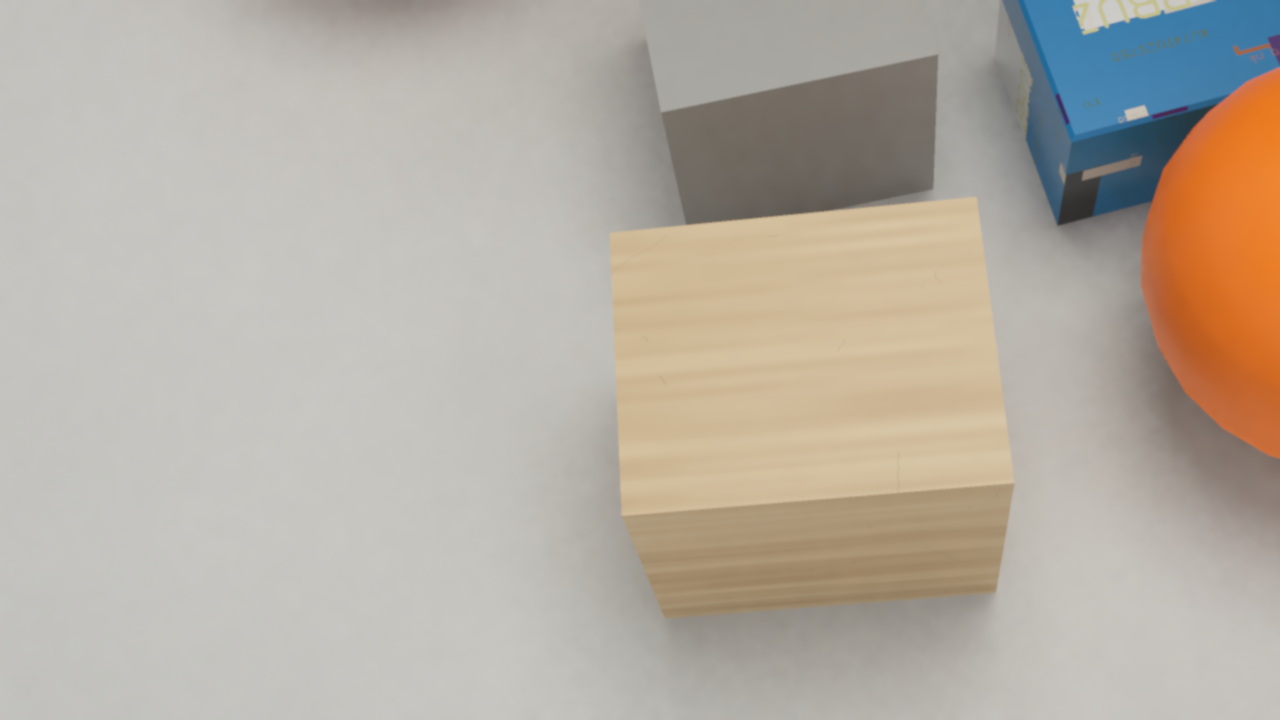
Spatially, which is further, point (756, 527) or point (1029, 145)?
point (1029, 145)

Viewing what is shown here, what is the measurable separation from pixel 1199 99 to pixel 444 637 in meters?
0.163

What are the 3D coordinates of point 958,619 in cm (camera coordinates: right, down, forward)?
(5.5, 4.5, 32.8)

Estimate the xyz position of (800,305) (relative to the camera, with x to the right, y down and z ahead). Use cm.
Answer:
(2.5, -0.8, 29.3)

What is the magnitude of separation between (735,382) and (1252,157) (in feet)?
0.287

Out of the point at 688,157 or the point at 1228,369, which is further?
the point at 688,157

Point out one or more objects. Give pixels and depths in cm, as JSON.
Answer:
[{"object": "block", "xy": [811, 409], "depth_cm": 28.6}]

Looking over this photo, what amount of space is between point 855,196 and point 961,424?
8.8 centimetres

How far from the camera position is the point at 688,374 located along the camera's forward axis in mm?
291

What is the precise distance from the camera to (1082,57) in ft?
1.088

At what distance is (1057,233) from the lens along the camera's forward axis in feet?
1.165

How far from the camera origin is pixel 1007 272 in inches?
13.91

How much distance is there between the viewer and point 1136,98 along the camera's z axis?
12.87 inches

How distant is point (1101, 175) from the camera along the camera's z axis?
1.116ft

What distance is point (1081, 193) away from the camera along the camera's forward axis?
345mm

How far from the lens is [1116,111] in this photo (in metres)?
0.326

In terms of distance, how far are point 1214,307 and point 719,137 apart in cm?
9.0

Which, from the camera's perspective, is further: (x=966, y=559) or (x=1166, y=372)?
(x=1166, y=372)
